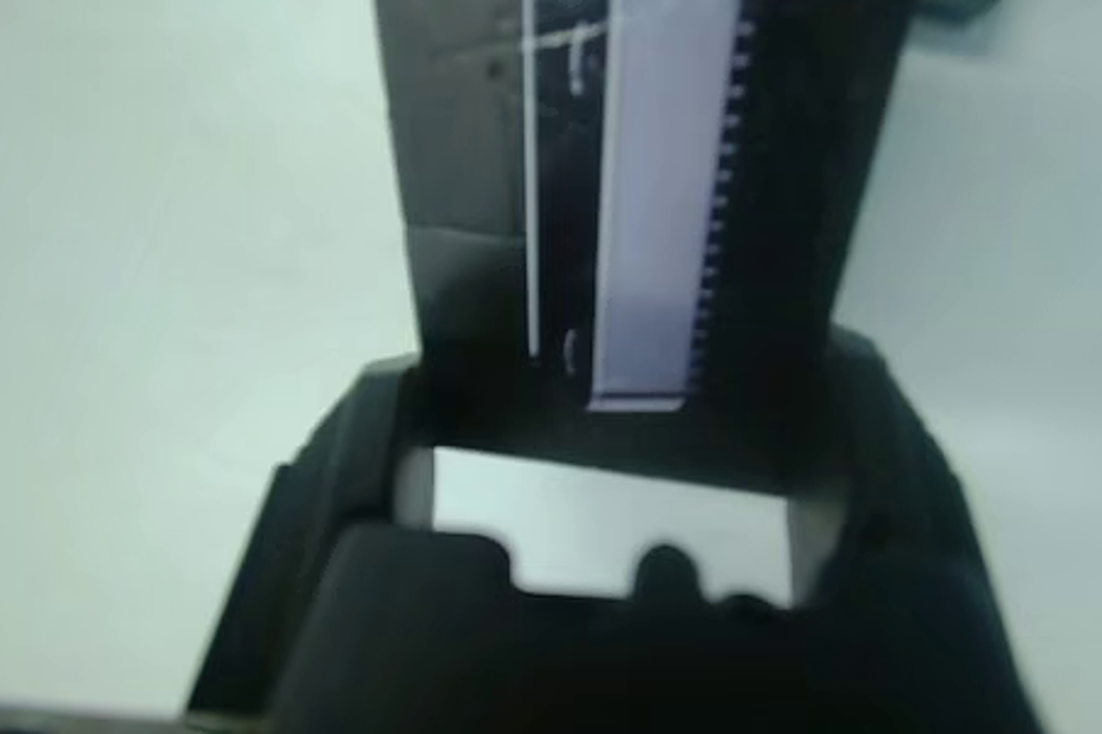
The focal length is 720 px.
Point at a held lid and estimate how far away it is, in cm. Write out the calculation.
Pixel: (630, 67)
Edges: (391, 123), (878, 123)
Apparent span = 878 - 391 = 487 px
Real span ~ 5.5 cm
Depth = focal length * real span / apparent span = 720 * 5.5 / 487 = 8.1 cm
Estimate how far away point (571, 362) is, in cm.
9.7
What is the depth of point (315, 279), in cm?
19.6
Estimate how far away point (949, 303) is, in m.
0.184
